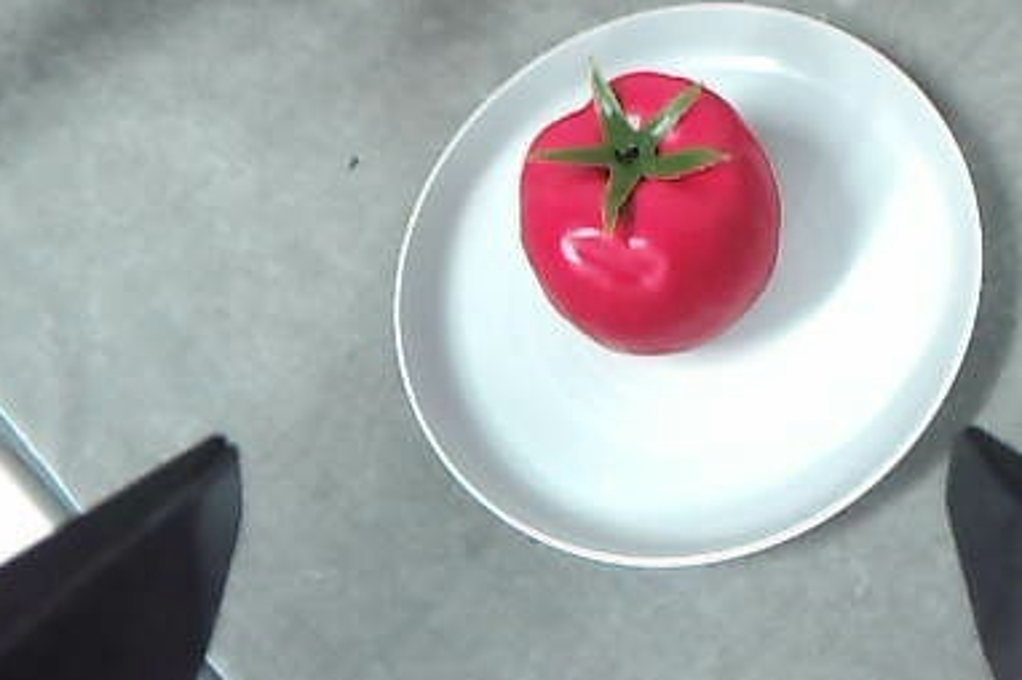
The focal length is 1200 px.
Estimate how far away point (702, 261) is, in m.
0.33
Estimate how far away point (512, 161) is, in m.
0.42
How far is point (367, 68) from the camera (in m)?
0.47
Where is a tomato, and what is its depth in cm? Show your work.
Position in the image: (648, 215)
Endpoints: (574, 112), (732, 325)
Size in pixels = √((732 − 574)² + (325 − 112)²) = 265 px
Real size ≈ 7.8 cm
Depth = focal length × real size ÷ size in pixels = 1200 × 7.8 ÷ 265 = 35.3 cm
